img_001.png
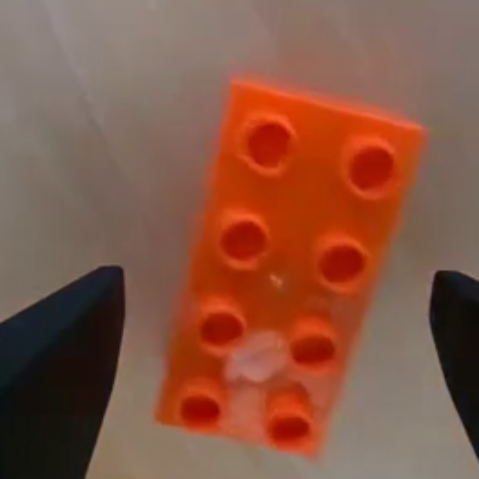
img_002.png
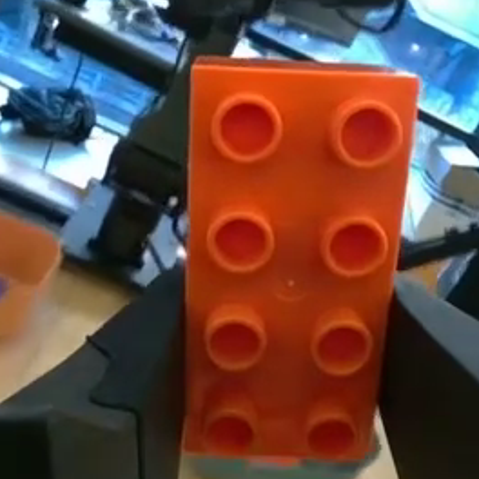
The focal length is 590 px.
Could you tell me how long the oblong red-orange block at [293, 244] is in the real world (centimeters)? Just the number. 6.4
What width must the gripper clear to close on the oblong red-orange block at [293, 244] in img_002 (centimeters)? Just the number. 3.1
